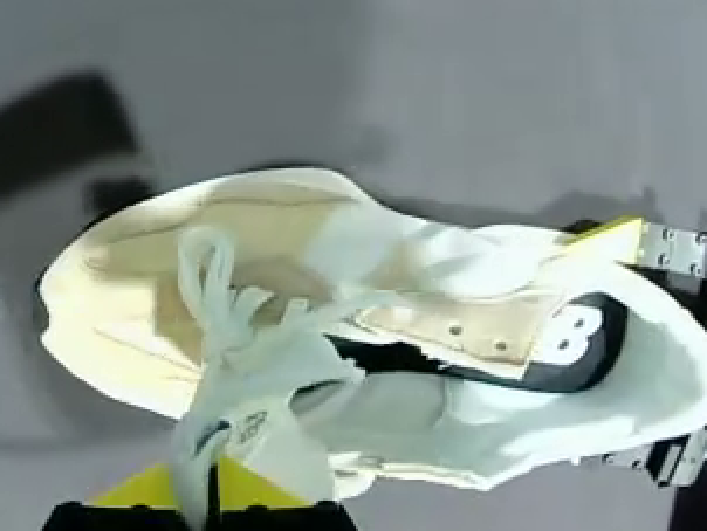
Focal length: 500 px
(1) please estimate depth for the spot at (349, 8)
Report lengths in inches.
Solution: Approximately 8.7 in
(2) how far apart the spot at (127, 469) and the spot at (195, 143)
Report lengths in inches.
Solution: Approximately 7.2 in
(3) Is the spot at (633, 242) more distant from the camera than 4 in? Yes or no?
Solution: Yes
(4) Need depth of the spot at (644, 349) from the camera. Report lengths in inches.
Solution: Approximately 8.4 in
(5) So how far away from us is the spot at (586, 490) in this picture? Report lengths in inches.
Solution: Approximately 11.5 in
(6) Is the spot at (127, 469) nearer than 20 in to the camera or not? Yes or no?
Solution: Yes
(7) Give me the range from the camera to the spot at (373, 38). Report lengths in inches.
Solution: Approximately 8.9 in
